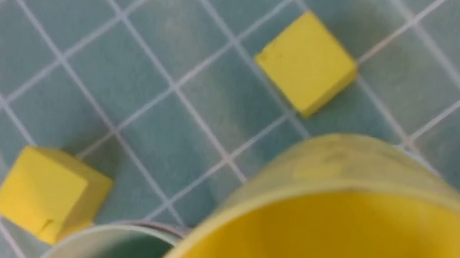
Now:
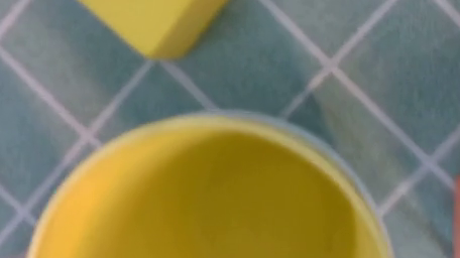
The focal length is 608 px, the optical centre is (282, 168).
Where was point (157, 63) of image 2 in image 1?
[287, 120]
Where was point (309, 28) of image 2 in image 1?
[396, 115]
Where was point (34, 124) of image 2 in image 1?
[190, 147]
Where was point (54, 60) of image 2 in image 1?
[216, 106]
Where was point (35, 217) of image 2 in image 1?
[173, 213]
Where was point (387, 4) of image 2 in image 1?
[451, 109]
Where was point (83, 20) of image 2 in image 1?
[243, 84]
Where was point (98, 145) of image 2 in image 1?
[232, 169]
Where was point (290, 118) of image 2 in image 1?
hidden
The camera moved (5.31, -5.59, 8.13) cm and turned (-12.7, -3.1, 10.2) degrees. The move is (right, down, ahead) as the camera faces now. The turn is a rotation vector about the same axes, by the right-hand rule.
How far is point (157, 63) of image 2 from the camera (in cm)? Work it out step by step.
Same point in image 1: (287, 120)
Lens distortion: small
Without the rotation = (287, 120) rotated by (12.7, 3.1, -10.2) degrees = (299, -23)
Shift in x = 299 - 157 = 142 px
Pixels from centre = 299 - 282 = 17 px
Depth = (focal length * move right - pixels from centre * move ahead) / shift = (608 * 5.31 - 17 * 8.13) / 142 = (3228.48 - 138.21) / 142 = 3090.27 / 142 = 21.8 cm
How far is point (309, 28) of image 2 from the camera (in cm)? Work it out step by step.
Same point in image 1: (396, 115)
Lens distortion: small
Without the rotation = (396, 115) rotated by (12.7, 3.1, -10.2) degrees = (413, -51)
Shift in x = 413 - 309 = 104 px
Pixels from centre = 413 - 282 = 131 px
Depth = (focal length * move right - pixels from centre * move ahead) / shift = (608 * 5.31 - 131 * 8.13) / 104 = (3228.48 - 1065.03) / 104 = 2163.45 / 104 = 20.8 cm
